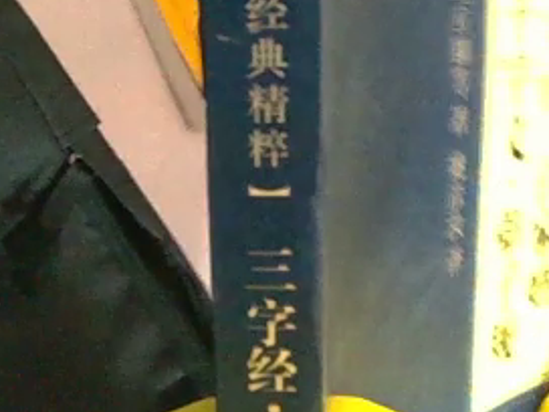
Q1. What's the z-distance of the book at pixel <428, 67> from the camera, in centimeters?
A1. 11.9 cm

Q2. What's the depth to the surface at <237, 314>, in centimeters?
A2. 6.5 cm

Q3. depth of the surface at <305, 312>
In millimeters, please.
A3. 64 mm

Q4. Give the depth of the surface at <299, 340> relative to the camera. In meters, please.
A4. 0.065 m

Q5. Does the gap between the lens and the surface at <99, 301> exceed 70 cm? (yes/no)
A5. no

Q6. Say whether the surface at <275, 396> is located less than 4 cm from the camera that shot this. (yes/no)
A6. no

